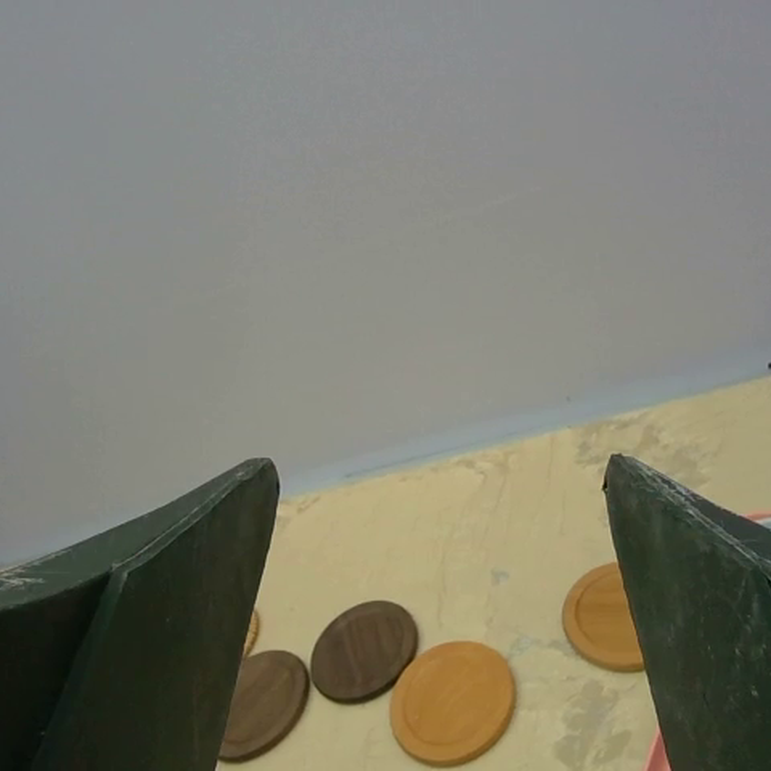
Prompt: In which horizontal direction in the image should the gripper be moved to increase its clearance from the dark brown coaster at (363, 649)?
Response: right

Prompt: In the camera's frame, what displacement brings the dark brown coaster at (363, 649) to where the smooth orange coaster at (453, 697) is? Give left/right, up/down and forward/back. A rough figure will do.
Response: 3 in to the right, then 0 in down, then 2 in back

